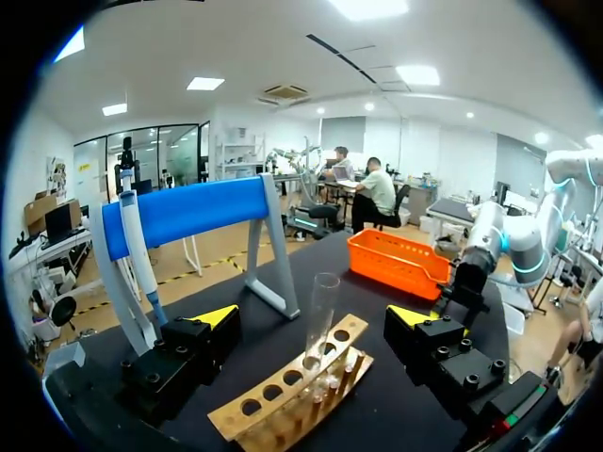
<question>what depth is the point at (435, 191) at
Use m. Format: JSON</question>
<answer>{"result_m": 3.64}</answer>
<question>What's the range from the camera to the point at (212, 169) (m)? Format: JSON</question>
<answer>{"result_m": 4.26}</answer>
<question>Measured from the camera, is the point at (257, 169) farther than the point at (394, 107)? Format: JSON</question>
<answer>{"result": true}</answer>
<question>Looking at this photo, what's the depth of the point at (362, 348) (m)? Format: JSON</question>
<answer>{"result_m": 0.31}</answer>
